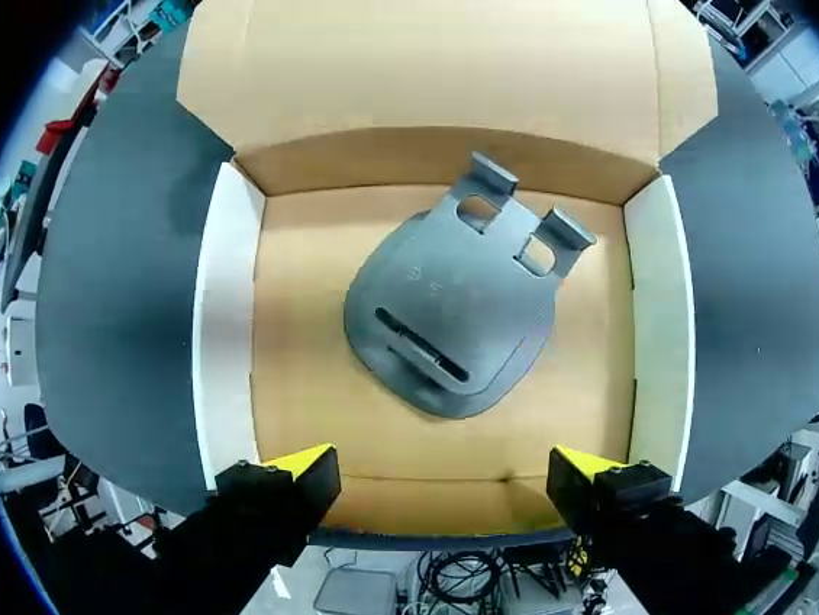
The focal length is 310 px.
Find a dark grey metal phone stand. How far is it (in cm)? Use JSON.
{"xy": [450, 305], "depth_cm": 11.0}
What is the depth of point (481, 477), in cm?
12.7
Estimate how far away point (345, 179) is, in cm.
12.1
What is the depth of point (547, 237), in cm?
11.1
